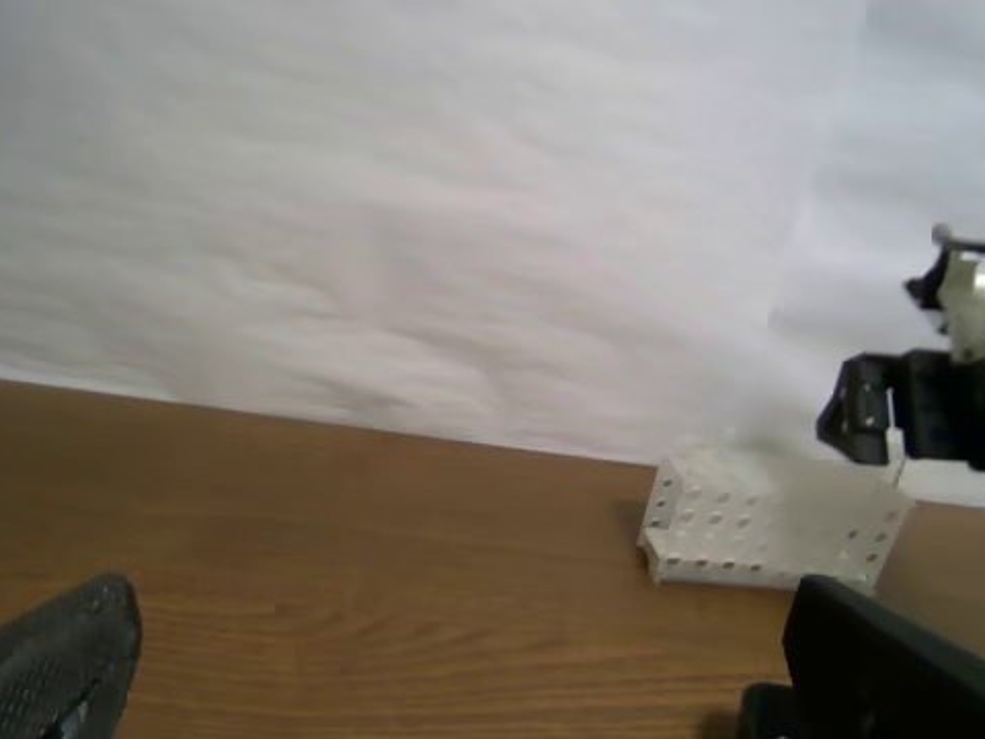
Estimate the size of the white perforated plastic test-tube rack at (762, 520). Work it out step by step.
True span ≈ 19.0 cm
Edge pixels: (644, 512), (900, 526)
Apparent span = √((900 − 644)² + (526 − 512)²) = 256 px
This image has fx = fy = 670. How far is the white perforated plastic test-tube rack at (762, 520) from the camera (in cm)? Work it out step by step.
Distance from the camera = focal length × true span / apparent span = 670 × 19.0 / 256 = 49.7 cm
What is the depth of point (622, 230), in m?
0.590
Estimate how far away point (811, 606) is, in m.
0.090
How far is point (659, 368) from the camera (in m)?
0.643
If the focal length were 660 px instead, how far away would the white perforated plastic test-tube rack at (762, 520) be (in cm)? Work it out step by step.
Distance from the camera = focal length × true span / apparent span = 660 × 19.0 / 256 = 49.0 cm
